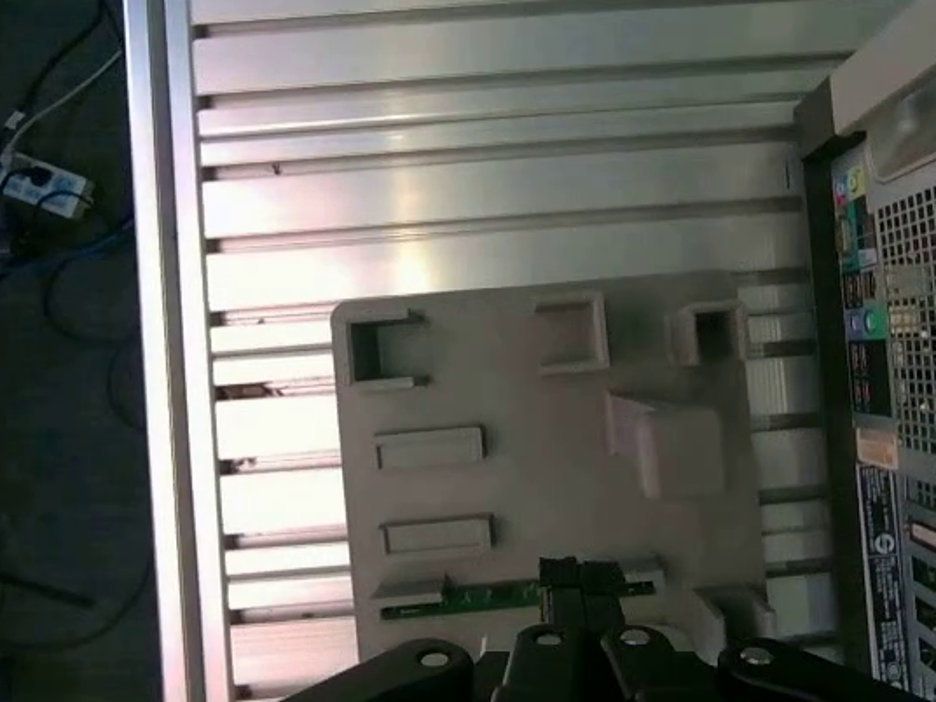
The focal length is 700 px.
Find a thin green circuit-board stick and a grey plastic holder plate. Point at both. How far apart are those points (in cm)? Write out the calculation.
Thin green circuit-board stick: at (458, 601), depth: about 35.0 cm
Grey plastic holder plate: at (503, 369), depth: about 36.4 cm
Gap across the image: about 11.9 cm
Depth gap = 36.4 - 35.0 = 1.4 cm
Straight-line distance = sqrt(gap across the image^2 + depth gap^2) = sqrt(11.9^2 + 1.4^2) = 12.0 cm
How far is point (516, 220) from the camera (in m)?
0.376
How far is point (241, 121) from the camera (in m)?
0.374
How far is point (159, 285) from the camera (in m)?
0.368
